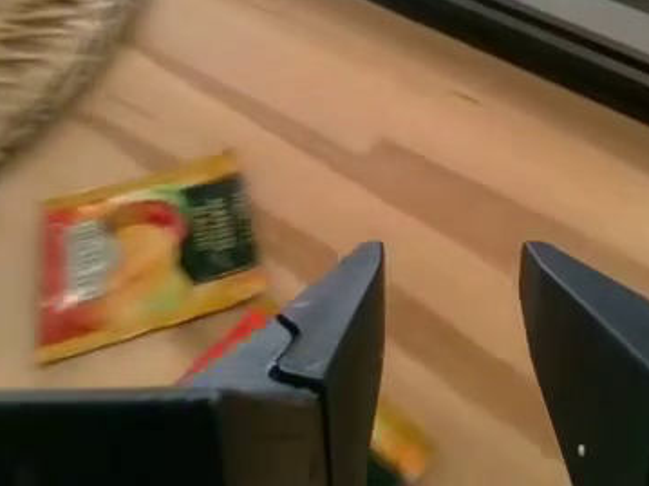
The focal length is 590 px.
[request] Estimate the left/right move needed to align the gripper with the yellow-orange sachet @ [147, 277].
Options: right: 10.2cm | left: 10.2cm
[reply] left: 10.2cm
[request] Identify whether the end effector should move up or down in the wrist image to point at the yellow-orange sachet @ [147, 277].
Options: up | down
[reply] down
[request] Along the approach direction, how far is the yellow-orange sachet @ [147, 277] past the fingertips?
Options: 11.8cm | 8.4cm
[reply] 8.4cm
